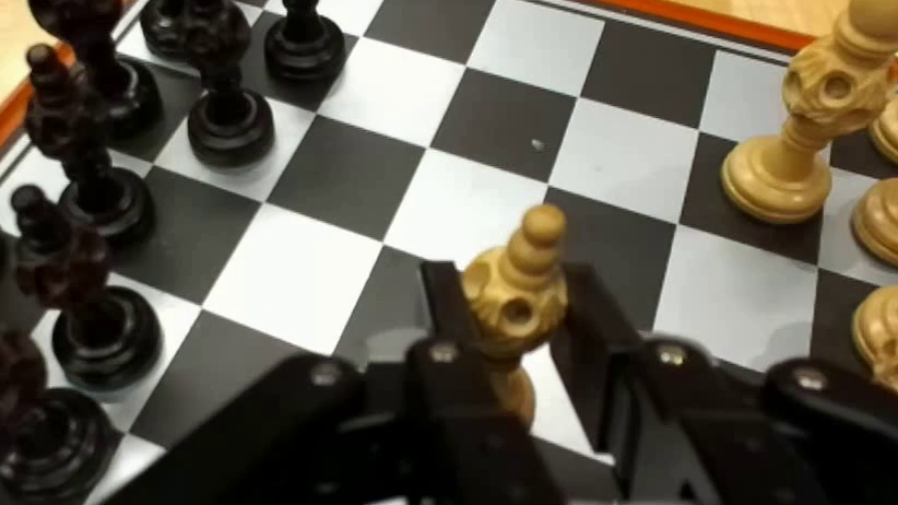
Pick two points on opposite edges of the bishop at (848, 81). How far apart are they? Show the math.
Actual span ≈ 2.4 cm
Edge pixels: (801, 49), (885, 106)
Apparent span = √((885 - 801)² + (106 - 49)²) = 102 px
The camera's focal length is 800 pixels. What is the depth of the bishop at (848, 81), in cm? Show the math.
Distance from the camera = focal length × actual span / apparent span = 800 × 2.4 / 102 = 18.8 cm
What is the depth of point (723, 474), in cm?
9.2
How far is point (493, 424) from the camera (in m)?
0.101
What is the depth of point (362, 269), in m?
0.234
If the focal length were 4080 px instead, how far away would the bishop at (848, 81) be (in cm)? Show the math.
Distance from the camera = focal length × actual span / apparent span = 4080 × 2.4 / 102 = 96.0 cm
